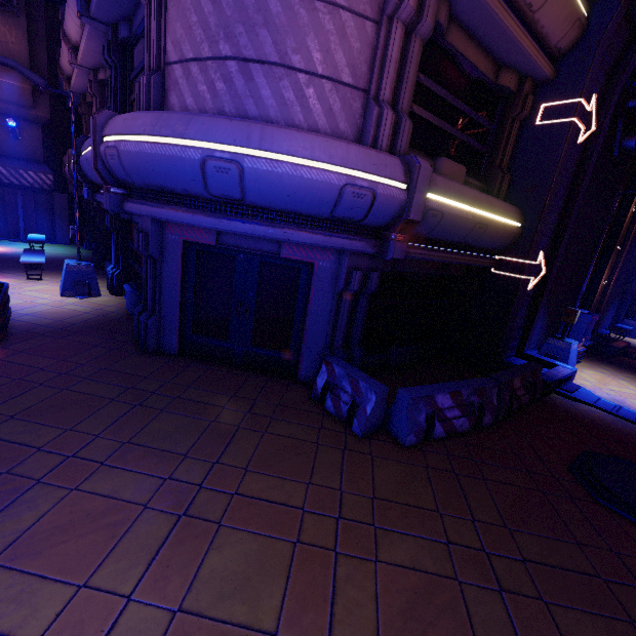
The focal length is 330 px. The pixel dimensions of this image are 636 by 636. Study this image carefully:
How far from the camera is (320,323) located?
22.7ft

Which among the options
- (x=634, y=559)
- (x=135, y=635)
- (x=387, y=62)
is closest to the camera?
(x=135, y=635)

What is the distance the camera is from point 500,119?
8.60 m

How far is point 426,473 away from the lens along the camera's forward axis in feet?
16.4

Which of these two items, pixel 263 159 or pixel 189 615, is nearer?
pixel 189 615

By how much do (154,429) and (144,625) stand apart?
270 centimetres

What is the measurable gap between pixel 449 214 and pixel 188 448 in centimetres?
633

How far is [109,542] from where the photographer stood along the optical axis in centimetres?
331

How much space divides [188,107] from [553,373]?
10.9 meters

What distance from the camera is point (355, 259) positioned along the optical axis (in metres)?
6.48

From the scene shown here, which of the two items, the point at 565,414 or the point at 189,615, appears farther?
the point at 565,414

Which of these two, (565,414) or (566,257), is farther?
(566,257)

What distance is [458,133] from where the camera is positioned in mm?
7833

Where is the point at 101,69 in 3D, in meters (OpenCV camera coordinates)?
(-8.15, -9.34, 12.53)

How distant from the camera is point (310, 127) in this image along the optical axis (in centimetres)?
566

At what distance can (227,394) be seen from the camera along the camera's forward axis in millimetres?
6313

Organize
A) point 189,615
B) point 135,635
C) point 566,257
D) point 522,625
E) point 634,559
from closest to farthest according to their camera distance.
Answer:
point 135,635 < point 189,615 < point 522,625 < point 634,559 < point 566,257

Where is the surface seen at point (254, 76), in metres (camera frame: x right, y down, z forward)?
(-1.02, -3.93, 5.39)

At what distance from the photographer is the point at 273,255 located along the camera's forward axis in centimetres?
678

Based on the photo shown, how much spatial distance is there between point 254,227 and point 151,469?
3.82 metres

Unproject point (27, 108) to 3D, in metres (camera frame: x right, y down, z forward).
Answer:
(-14.80, -10.68, 17.01)

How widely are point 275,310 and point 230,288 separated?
1081mm

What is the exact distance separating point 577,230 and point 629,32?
5406 mm
